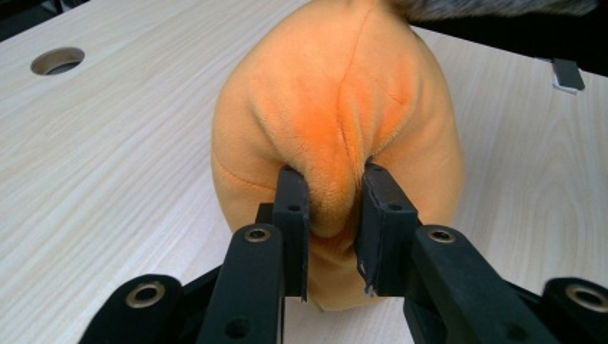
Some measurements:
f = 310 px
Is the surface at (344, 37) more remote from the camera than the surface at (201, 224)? No.
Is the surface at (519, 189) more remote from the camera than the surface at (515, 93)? No.
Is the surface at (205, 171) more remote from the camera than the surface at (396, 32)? Yes.
